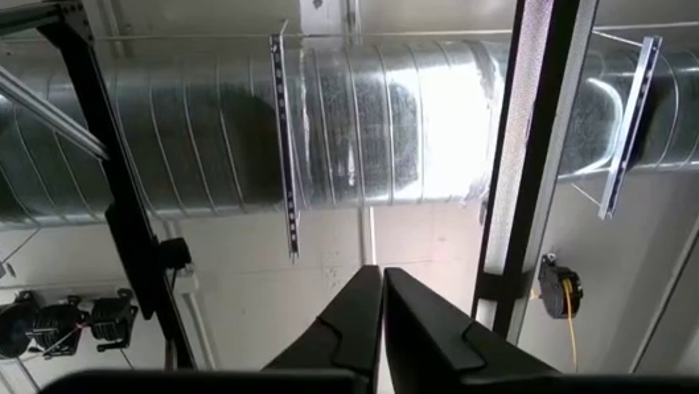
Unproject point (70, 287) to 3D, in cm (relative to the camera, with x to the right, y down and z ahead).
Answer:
(-85.0, 27.6, 127.8)

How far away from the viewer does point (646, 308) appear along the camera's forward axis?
60.23 inches

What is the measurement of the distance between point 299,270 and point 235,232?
0.729 ft

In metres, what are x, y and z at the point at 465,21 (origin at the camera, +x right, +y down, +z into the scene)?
(0.258, -0.388, 0.967)

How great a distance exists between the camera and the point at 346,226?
1.220 metres

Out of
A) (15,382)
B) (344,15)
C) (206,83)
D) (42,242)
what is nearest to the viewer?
(206,83)

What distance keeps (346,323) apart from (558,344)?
1762mm

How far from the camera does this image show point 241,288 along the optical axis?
1307 mm

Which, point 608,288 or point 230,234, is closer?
point 230,234

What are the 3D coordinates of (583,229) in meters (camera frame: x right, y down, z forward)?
(0.737, 0.103, 1.357)

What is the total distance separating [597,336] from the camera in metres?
1.572

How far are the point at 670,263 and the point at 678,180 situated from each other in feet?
1.082

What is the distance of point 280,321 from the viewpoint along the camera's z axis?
136.2 cm

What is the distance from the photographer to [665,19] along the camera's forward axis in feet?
3.291

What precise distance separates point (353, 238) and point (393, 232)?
116mm

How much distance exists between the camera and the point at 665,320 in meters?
1.577

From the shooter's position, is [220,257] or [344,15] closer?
[344,15]

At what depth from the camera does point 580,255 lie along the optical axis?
140.4 centimetres

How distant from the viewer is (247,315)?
1346 mm

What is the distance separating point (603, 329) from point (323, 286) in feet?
3.483

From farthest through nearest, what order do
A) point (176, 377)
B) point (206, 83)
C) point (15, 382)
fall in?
point (15, 382)
point (206, 83)
point (176, 377)

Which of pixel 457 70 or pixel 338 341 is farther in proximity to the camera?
pixel 457 70

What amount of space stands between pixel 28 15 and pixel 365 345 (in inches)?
24.12
